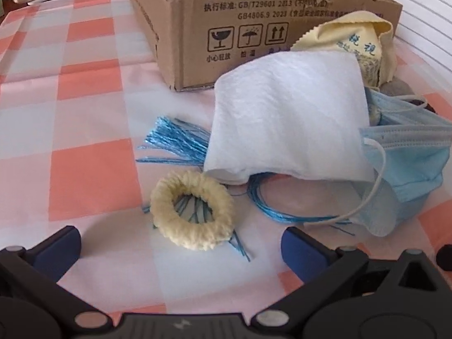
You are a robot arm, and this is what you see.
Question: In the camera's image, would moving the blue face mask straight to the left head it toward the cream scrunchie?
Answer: yes

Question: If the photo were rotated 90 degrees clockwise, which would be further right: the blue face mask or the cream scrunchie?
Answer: the blue face mask

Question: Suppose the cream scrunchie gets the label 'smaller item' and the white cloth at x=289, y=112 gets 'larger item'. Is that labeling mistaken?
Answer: no

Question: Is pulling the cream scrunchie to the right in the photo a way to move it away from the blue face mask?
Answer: no

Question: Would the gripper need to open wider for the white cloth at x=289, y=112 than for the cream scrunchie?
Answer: yes

